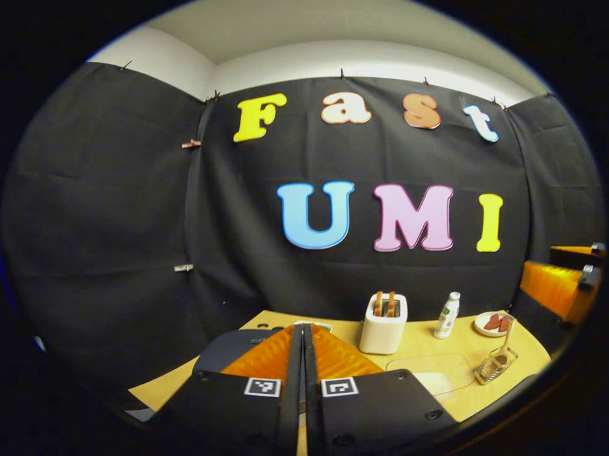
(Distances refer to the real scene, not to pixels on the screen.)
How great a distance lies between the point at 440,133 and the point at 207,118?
1313 millimetres

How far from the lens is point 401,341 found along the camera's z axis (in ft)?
1.813

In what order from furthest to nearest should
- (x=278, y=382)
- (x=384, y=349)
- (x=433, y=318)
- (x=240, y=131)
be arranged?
(x=240, y=131) → (x=433, y=318) → (x=384, y=349) → (x=278, y=382)

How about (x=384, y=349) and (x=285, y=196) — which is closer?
(x=384, y=349)

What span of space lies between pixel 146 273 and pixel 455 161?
151.7 cm

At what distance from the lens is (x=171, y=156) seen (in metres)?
0.828

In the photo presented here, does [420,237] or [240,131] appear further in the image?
[240,131]

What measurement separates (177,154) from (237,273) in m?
0.789

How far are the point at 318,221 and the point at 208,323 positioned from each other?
0.896 m

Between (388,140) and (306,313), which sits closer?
(388,140)

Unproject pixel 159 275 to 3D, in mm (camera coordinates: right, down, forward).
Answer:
(-680, 253, 751)

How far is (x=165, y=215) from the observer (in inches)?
32.14

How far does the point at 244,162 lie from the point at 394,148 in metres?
0.713

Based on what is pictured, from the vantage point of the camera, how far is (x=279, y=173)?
886 millimetres

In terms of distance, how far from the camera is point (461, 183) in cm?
68.6

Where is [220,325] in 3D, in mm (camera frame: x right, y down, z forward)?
(-473, 621, 950)

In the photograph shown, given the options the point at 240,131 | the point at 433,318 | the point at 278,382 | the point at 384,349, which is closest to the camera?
the point at 278,382

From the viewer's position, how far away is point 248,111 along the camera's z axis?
92.0cm

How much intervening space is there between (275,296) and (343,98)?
1155 mm

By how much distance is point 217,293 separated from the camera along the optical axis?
0.961m

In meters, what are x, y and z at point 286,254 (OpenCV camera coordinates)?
(-0.080, 0.135, 0.887)

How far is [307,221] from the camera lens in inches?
33.87

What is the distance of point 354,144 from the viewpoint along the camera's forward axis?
0.809m
